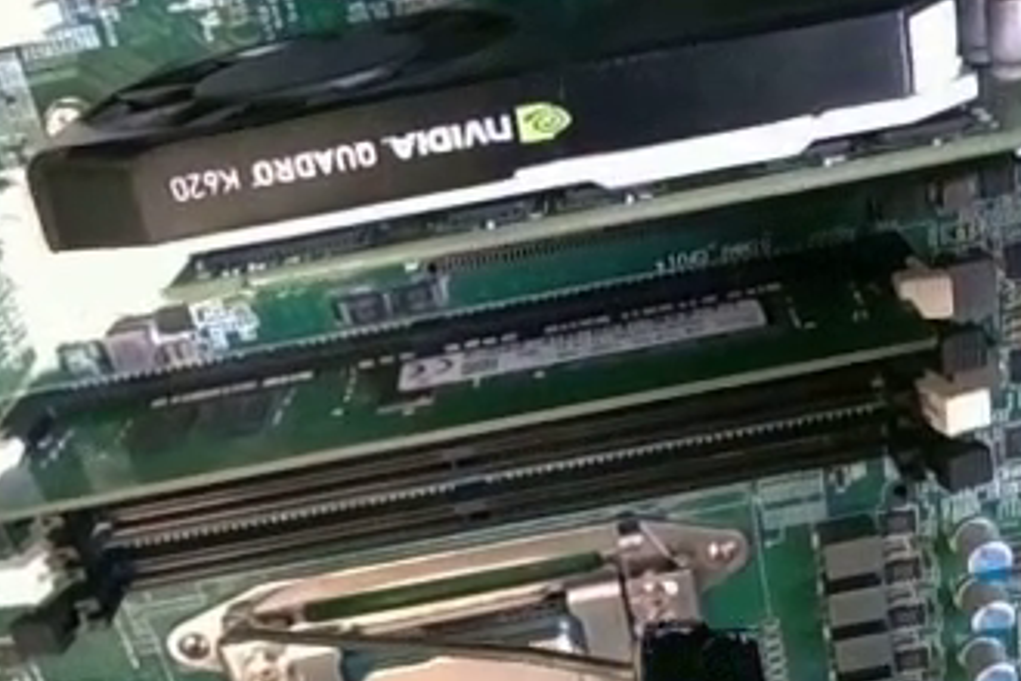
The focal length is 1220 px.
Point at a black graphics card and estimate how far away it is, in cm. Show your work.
Location: (737, 60)
Opposite edges: (29, 179), (954, 25)
Apparent size = √((954 − 29)² + (179 − 25)²) = 938 px
True size ≈ 8.6 cm
Distance from the camera = focal length × true size ÷ apparent size = 1220 × 8.6 ÷ 938 = 11.2 cm
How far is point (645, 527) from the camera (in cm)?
20.8
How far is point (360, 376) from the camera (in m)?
0.182
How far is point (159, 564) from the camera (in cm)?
20.1
